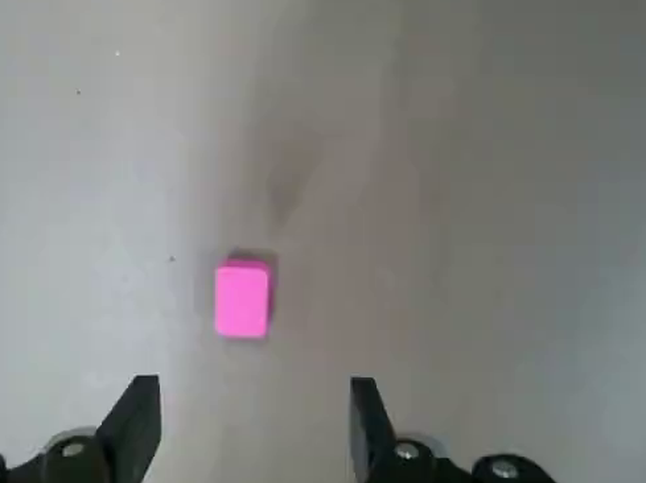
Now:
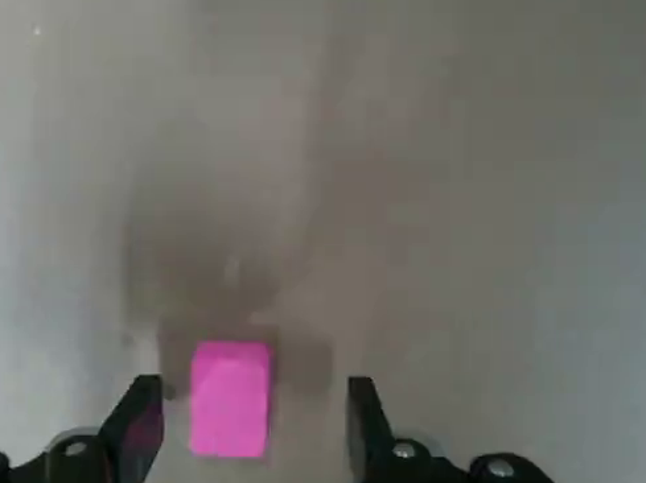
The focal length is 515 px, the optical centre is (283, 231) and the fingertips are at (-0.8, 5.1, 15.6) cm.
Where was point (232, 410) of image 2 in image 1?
[242, 306]
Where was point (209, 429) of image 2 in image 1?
[226, 318]
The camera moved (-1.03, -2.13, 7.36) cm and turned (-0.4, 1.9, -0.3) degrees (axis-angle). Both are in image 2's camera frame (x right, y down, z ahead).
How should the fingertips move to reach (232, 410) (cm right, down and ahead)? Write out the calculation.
In image 1: (242, 306)
Lens distortion: small
With the camera's turn undone = (242, 306) rotated by (0.4, -1.9, 0.3) degrees = (224, 302)
Parallax in y = 302 - 410 = -108 px
Pixels from centre = 302 - 231 = 71 px
Depth = (focal length * move down - pixels from centre * move ahead) / parallax = (515 * (-2.13) - 71 * 7.36) / (-108) = (-1096.95 - 522.56) / (-108) = -1619.51 / (-108) = 15.0 cm
Right of the camera = (x - centre x) * depth / focal length = (232 - 283) * 15.0 / 515 = -1.5 cm
Down from the camera = (y - centre y) * depth / focal length = (410 - 231) * 15.0 / 515 = 5.2 cm
From the fingertips = (right, down, depth) - fingertips = (-1.5, 5.2, 15.0) - (-0.8, 5.1, 15.6) = (-0.7, 0.1, -0.6) cm
Would the fingertips close on that exact spot? yes
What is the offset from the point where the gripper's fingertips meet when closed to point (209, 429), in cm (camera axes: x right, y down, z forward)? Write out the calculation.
In image 1: (226, 318)
Lens distortion: small
With the camera's turn undone = (226, 318) rotated by (0.4, -1.9, 0.3) degrees = (208, 314)
Parallax in y = 314 - 429 = -115 px
Pixels from centre = 314 - 231 = 83 px
Depth = (focal length * move down - pixels from centre * move ahead) / parallax = (515 * (-2.13) - 83 * 7.36) / (-115) = (-1096.95 - 610.88) / (-115) = -1707.83 / (-115) = 14.9 cm
Right of the camera = (x - centre x) * depth / focal length = (209 - 283) * 14.9 / 515 = -2.1 cm
Down from the camera = (y - centre y) * depth / focal length = (429 - 231) * 14.9 / 515 = 5.7 cm
From the fingertips = (right, down, depth) - fingertips = (-2.1, 5.7, 14.9) - (-0.8, 5.1, 15.6) = (-1.3, 0.6, -0.7) cm
Would the fingertips close on that exact spot? yes
